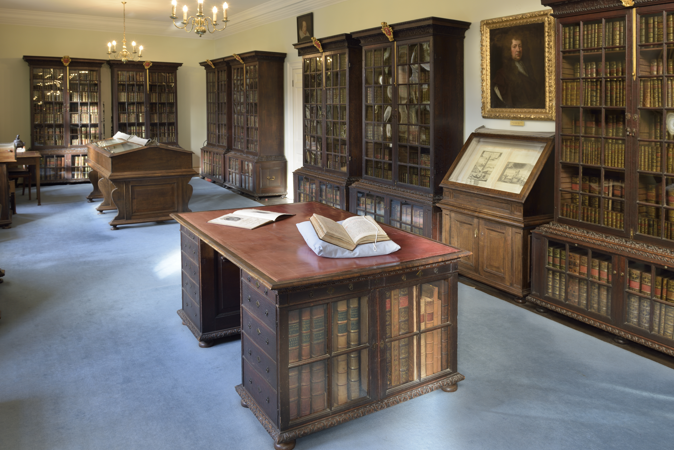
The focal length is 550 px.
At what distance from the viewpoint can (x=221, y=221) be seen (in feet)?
13.1

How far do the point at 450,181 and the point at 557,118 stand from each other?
139 centimetres

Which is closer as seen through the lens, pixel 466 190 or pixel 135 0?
pixel 466 190

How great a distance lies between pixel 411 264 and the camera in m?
2.99

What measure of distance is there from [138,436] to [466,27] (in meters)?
5.14

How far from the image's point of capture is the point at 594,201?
432 centimetres

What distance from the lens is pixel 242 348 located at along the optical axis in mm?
3242

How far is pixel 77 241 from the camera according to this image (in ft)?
23.9

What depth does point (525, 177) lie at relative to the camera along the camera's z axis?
4.99 metres

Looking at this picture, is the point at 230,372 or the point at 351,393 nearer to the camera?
the point at 351,393

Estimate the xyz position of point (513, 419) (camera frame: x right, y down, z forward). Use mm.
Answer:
(992, 1089, 3060)

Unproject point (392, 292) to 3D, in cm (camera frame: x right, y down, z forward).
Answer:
(31, 38, 303)

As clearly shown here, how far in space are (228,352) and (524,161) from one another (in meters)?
3.20

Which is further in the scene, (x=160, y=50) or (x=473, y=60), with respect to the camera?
(x=160, y=50)

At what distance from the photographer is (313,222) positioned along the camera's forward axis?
328 cm

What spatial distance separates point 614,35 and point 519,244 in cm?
186

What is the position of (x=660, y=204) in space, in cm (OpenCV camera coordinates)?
(230, -15, 383)

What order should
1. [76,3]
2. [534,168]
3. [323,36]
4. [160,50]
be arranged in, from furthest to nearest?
[160,50] → [76,3] → [323,36] → [534,168]

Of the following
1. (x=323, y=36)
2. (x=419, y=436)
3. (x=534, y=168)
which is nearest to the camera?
(x=419, y=436)

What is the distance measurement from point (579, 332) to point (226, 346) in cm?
274

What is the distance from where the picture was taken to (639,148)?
391cm

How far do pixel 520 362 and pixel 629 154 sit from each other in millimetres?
1724

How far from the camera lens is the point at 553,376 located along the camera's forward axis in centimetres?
358
